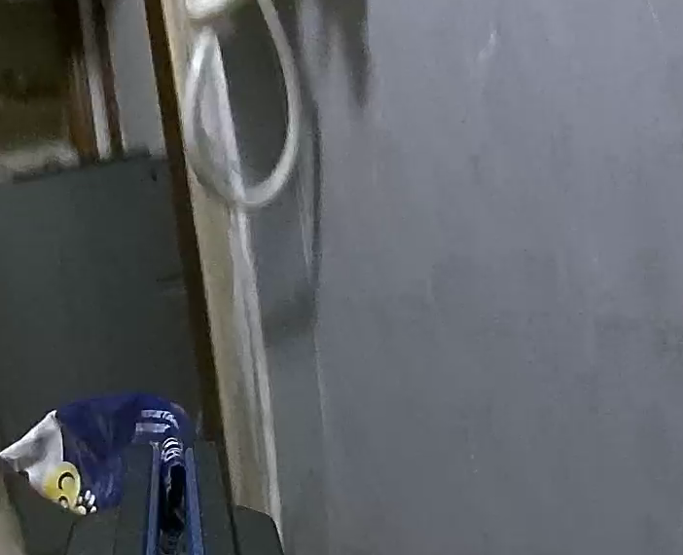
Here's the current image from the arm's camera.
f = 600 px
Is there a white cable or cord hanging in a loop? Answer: Yes, near the top.
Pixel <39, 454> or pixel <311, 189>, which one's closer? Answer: Pixel <39, 454>
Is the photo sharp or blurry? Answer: It is somewhat blurry, with soft edges and little fine detail.
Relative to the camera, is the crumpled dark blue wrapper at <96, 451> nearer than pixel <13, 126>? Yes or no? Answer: Yes
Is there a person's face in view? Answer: No, there is no person's face in the photo.
